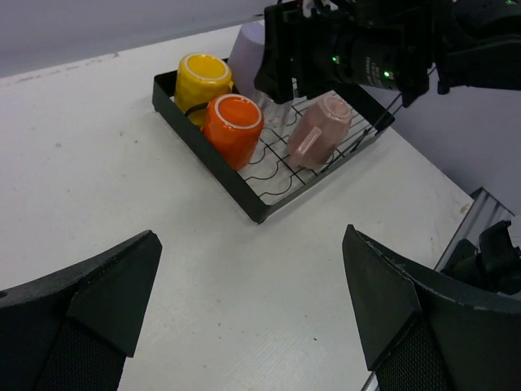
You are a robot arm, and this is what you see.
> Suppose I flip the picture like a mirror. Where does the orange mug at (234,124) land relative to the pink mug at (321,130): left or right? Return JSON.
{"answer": "right"}
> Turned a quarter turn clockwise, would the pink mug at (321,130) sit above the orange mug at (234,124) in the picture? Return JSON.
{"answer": "no"}
